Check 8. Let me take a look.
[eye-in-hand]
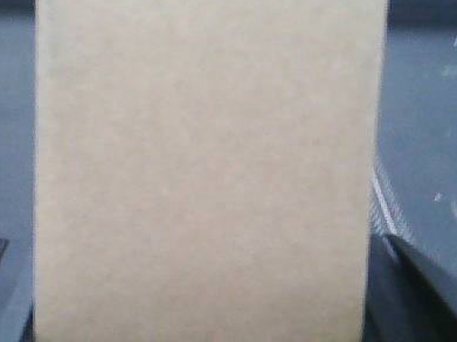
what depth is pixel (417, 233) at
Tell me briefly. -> 21.0 inches or so.
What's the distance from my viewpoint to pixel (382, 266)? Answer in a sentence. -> That's 3.9 inches.
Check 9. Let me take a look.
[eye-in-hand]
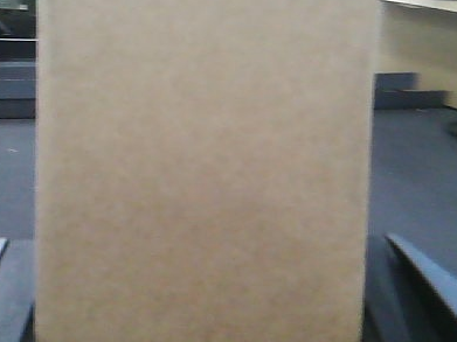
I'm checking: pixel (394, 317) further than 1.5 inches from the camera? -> yes
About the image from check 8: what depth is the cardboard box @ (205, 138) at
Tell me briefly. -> Around 3.2 inches.
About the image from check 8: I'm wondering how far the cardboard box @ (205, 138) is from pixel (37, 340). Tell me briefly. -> roughly 1.5 inches
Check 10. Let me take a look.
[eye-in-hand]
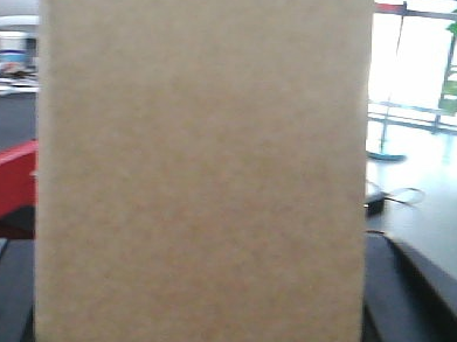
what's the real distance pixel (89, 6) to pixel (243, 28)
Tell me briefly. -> roughly 0.8 inches
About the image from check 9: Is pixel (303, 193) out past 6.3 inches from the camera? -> no
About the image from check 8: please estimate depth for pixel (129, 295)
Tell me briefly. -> 3.3 inches, roughly.
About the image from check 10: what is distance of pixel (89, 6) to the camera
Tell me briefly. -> About 3.0 inches from the camera.
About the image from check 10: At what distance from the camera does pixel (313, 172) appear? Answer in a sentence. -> I'd estimate 3.3 inches.
